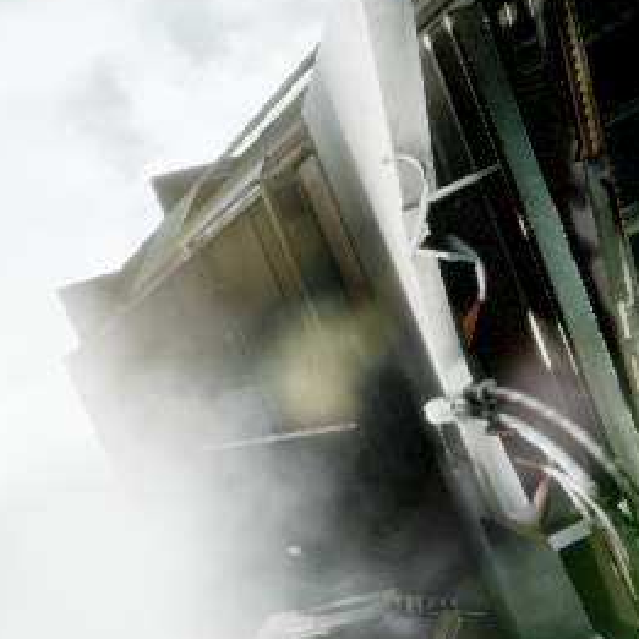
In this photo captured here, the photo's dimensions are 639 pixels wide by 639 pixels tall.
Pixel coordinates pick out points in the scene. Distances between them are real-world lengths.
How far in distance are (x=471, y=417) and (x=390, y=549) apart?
2.05 metres

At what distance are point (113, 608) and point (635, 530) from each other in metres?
7.87

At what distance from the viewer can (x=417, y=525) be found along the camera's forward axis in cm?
454

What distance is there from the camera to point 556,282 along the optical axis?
117 inches

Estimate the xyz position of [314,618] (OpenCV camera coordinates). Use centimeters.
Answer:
(-2, 185, 470)

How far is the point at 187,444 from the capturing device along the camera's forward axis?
749cm

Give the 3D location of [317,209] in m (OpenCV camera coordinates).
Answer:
(0.01, -0.60, 4.57)

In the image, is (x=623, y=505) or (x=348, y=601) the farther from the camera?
(x=348, y=601)

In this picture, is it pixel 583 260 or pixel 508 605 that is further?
pixel 508 605

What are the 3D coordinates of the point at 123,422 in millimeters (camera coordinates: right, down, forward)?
(-2199, 1232, 9321)

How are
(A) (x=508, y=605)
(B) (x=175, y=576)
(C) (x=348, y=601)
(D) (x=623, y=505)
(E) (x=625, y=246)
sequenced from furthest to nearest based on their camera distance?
(B) (x=175, y=576) → (C) (x=348, y=601) → (A) (x=508, y=605) → (E) (x=625, y=246) → (D) (x=623, y=505)

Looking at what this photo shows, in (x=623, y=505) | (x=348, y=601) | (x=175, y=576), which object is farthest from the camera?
(x=175, y=576)

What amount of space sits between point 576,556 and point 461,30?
2.29m

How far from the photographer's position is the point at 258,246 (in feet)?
15.7

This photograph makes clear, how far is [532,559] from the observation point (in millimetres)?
3281

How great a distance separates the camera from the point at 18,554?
13.0m

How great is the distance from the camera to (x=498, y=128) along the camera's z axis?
2987 millimetres

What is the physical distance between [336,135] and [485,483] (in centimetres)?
146

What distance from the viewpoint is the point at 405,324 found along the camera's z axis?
3.21 metres

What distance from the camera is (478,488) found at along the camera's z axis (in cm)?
305

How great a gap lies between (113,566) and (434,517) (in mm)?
6737

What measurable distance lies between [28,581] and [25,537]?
3.76 ft
